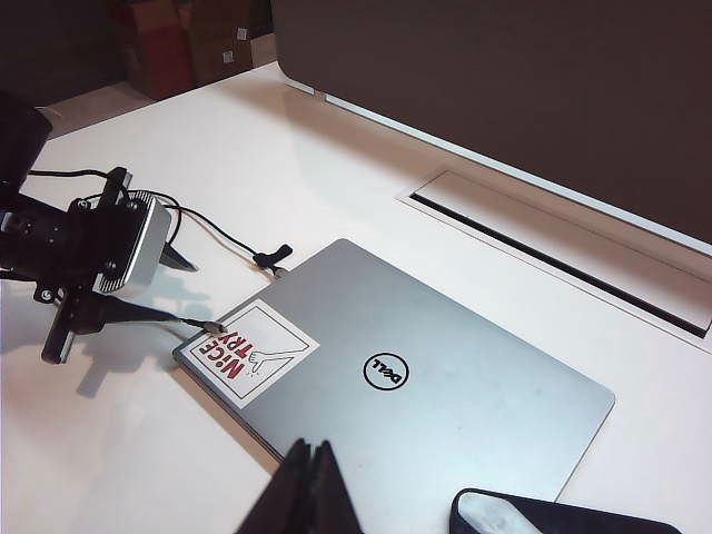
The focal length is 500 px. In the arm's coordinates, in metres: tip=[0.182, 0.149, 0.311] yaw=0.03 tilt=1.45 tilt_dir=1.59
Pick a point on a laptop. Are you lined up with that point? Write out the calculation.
Laptop: at (423, 389)
Where the gripper would land if it went straight down: below the picture
Offset right in the picture: about 0.070 m
Offset up in the picture: about 0.222 m
Picture right, in the arm's axes = (cos(yaw), sin(yaw)) = (cos(0.03), sin(0.03)) = (1.000, 0.030)
Picture up, in the arm's axes = (-sin(yaw), cos(yaw)) = (-0.030, 1.000)
Move = offset right * picture right + offset up * picture up = 0.070 * (1.000, 0.030) + 0.222 * (-0.030, 1.000) = (0.063, 0.224) m
Goal = tip + move = (0.182, 0.149) + (0.063, 0.224) = (0.245, 0.373) m
Distance to move = sqrt(0.063^2 + 0.224^2) = 0.233 m
Lined up (within 0.02 m)? 0.233 >= 0.02, so no
